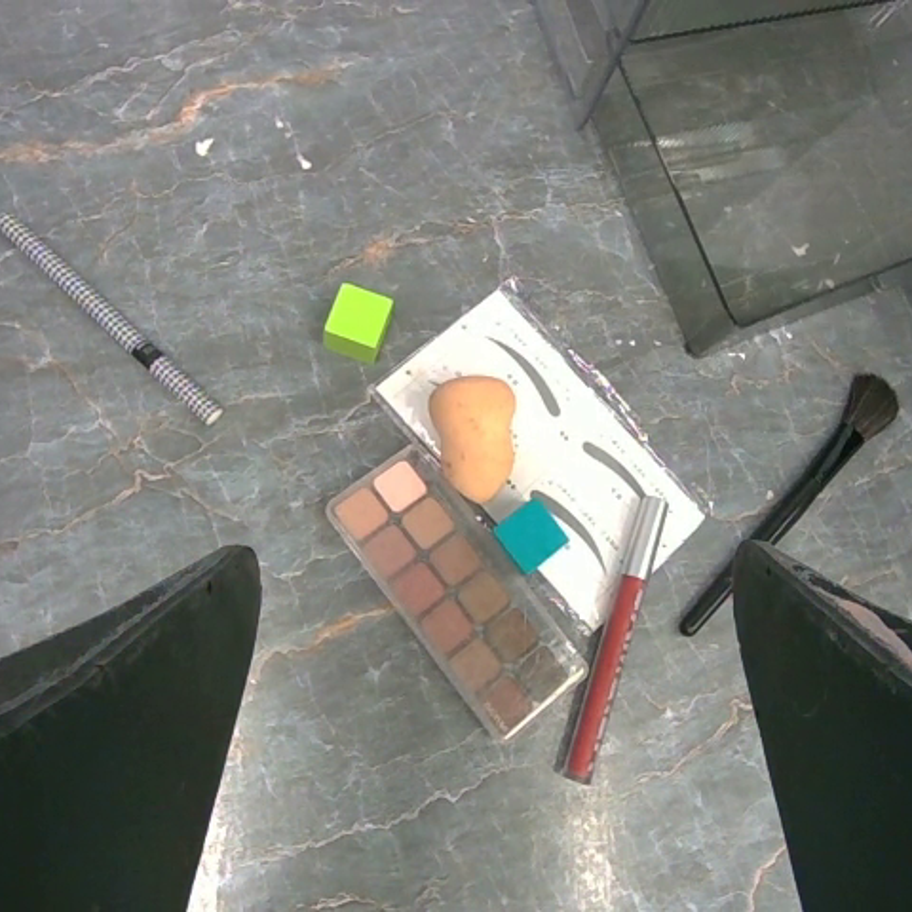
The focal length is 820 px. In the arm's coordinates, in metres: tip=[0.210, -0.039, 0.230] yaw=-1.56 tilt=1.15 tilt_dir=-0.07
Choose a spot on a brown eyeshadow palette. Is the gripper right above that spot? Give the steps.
Brown eyeshadow palette: pixel (455, 618)
Spot straight below the gripper: (399, 627)
Offset right in the image: about 0.024 m
Offset up in the image: about 0.004 m
Image right, in the arm's axes = (cos(yaw), sin(yaw)) = (cos(-1.56), sin(-1.56)) = (0.011, -1.000)
Image up, in the arm's axes = (-sin(yaw), cos(yaw)) = (1.000, 0.011)
Move = offset right * image right + offset up * image up = 0.024 * (0.011, -1.000) + 0.004 * (1.000, 0.011) = (0.004, -0.024) m
Target = tip + move = (0.210, -0.039) + (0.004, -0.024) = (0.214, -0.063) m
Length of the move = sqrt(0.004^2 + (-0.024)^2) = 0.024 m
Lined up (within 0.02 m)? 0.024 >= 0.02, so no
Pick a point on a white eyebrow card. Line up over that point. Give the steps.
White eyebrow card: pixel (576, 409)
Spot straight below the gripper: (399, 627)
Offset right in the image: about 0.083 m
Offset up in the image: about 0.104 m
Image right, in the arm's axes = (cos(yaw), sin(yaw)) = (cos(-1.56), sin(-1.56)) = (0.011, -1.000)
Image up, in the arm's axes = (-sin(yaw), cos(yaw)) = (1.000, 0.011)
Move = offset right * image right + offset up * image up = 0.083 * (0.011, -1.000) + 0.104 * (1.000, 0.011) = (0.105, -0.082) m
Target = tip + move = (0.210, -0.039) + (0.105, -0.082) = (0.315, -0.121) m
Length of the move = sqrt(0.105^2 + (-0.082)^2) = 0.133 m
Lined up already (within 0.02 m)? 0.133 >= 0.02, so no
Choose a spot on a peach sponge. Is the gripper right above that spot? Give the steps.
Peach sponge: pixel (474, 428)
Spot straight below the gripper: (399, 627)
Offset right in the image: about 0.027 m
Offset up in the image: about 0.082 m
Image right, in the arm's axes = (cos(yaw), sin(yaw)) = (cos(-1.56), sin(-1.56)) = (0.011, -1.000)
Image up, in the arm's axes = (-sin(yaw), cos(yaw)) = (1.000, 0.011)
Move = offset right * image right + offset up * image up = 0.027 * (0.011, -1.000) + 0.082 * (1.000, 0.011) = (0.082, -0.026) m
Target = tip + move = (0.210, -0.039) + (0.082, -0.026) = (0.292, -0.065) m
Length of the move = sqrt(0.082^2 + (-0.026)^2) = 0.086 m
Lined up (within 0.02 m)? 0.086 >= 0.02, so no
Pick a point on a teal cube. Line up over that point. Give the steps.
Teal cube: pixel (529, 534)
Spot straight below the gripper: (399, 627)
Offset right in the image: about 0.053 m
Offset up in the image: about 0.038 m
Image right, in the arm's axes = (cos(yaw), sin(yaw)) = (cos(-1.56), sin(-1.56)) = (0.011, -1.000)
Image up, in the arm's axes = (-sin(yaw), cos(yaw)) = (1.000, 0.011)
Move = offset right * image right + offset up * image up = 0.053 * (0.011, -1.000) + 0.038 * (1.000, 0.011) = (0.039, -0.053) m
Target = tip + move = (0.210, -0.039) + (0.039, -0.053) = (0.249, -0.092) m
Length of the move = sqrt(0.039^2 + (-0.053)^2) = 0.066 m
Lined up already (within 0.02 m)? 0.066 >= 0.02, so no
